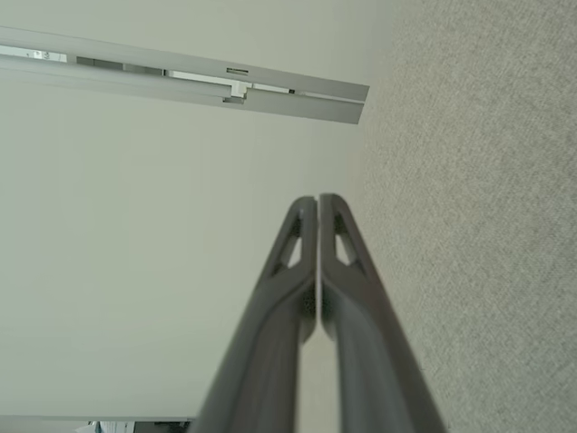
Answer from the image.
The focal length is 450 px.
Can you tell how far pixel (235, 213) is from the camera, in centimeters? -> 91 centimeters
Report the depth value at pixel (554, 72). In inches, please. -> 7 inches
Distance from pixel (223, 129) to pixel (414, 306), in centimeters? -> 59 centimeters
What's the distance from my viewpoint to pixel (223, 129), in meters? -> 0.79 meters
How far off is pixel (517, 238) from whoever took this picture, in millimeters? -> 195 millimeters
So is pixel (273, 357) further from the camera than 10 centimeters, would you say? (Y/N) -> N
